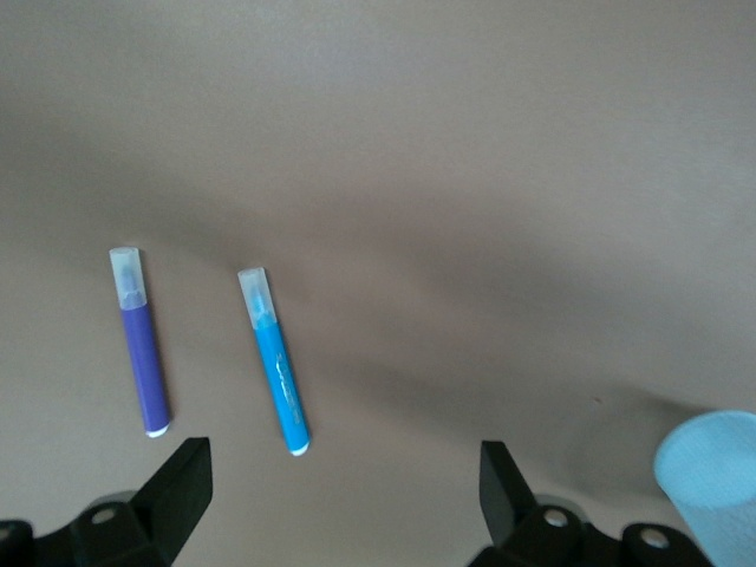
In the camera's view, which direction should the gripper travel to reach the pale blue cup, left or right?
Right.
Sliding the camera sideways to get the pale blue cup out of the shot quickest, which way should it move, right or left?
Left.
